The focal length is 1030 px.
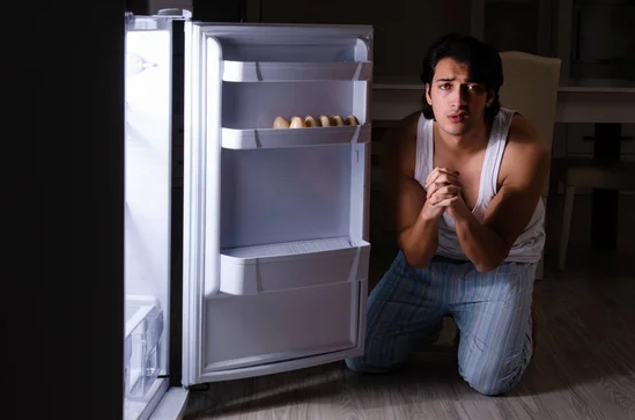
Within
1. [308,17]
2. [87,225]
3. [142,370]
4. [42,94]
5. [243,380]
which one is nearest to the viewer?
[42,94]

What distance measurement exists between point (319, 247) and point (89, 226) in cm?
114

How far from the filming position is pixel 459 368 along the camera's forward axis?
8.21 feet

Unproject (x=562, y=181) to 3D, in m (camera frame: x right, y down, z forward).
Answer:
(0.94, -0.11, 3.95)

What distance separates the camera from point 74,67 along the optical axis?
45.3 inches

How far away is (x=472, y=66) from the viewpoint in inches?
91.3

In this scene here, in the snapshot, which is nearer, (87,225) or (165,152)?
(87,225)

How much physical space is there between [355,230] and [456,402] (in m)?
0.46

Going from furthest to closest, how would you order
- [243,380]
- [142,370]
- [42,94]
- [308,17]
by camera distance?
[308,17] > [243,380] > [142,370] > [42,94]

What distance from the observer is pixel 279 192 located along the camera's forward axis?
232 centimetres

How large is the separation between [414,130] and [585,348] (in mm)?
841

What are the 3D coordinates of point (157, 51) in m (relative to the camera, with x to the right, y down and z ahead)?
(-0.33, -0.33, 2.13)

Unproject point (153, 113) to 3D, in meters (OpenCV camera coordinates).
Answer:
(-0.34, -0.20, 2.14)

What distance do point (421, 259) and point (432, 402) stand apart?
33 cm

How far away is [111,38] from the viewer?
134 cm

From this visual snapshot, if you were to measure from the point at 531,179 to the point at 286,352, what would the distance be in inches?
27.1

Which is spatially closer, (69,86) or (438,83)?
(69,86)

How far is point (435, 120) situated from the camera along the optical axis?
2463mm

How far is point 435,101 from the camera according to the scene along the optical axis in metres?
2.37

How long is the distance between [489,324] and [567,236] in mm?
1491

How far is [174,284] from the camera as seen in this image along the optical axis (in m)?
3.39

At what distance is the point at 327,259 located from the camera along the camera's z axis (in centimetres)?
233

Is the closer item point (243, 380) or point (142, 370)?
point (142, 370)
